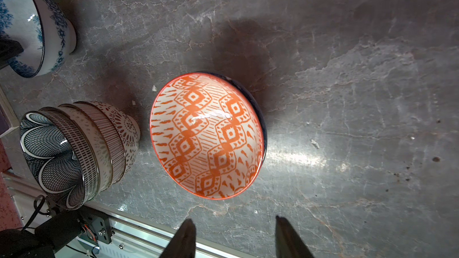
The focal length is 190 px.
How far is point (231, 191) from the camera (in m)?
0.188
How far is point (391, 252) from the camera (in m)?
0.218
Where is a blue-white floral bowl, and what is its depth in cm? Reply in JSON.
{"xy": [29, 20], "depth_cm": 28.2}
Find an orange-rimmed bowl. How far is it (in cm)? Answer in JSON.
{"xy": [206, 130], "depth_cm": 23.0}
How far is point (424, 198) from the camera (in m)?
0.192
